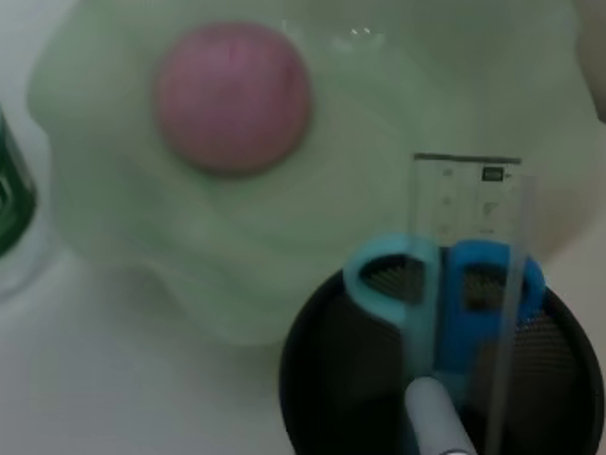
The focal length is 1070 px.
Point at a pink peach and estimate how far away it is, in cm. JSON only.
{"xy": [233, 98], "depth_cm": 41.6}
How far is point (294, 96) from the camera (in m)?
0.427
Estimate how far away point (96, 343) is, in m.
0.405
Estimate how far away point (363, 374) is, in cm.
31.7
